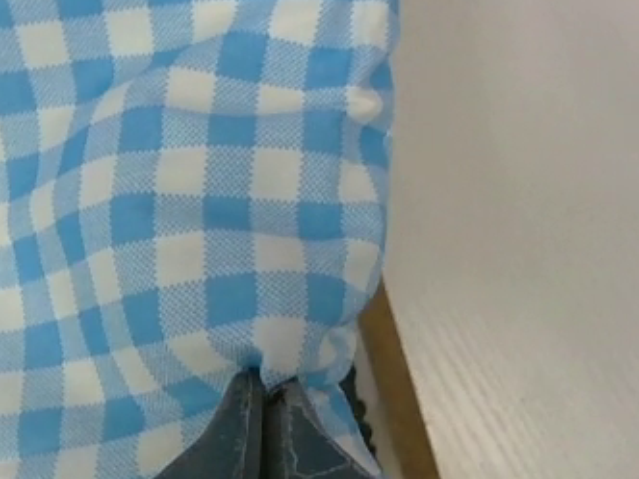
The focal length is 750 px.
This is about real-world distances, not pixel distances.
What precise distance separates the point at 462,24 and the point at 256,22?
0.136m

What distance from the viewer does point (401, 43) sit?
318 mm

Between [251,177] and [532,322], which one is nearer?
[251,177]

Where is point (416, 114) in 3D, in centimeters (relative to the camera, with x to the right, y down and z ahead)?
(3.9, -5.0, 31.3)

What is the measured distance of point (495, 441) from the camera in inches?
11.60

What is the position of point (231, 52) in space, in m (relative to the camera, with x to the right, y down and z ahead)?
(-0.024, -0.050, 0.206)

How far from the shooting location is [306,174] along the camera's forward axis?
195mm

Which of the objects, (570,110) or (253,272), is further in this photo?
(570,110)

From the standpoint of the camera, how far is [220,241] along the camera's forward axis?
0.612 feet

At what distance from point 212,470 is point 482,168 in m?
0.239

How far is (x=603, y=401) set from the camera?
0.294 meters

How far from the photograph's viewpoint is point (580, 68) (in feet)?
1.025

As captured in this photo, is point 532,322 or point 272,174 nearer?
point 272,174

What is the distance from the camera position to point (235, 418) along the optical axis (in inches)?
4.43

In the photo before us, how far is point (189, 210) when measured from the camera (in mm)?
190

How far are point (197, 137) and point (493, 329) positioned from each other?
0.157m

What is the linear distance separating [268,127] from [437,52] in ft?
0.460

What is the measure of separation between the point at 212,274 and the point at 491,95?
17.4 centimetres

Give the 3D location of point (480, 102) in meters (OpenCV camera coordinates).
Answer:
(0.064, -0.055, 0.313)

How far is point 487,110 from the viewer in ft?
1.024

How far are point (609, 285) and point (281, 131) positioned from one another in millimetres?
166
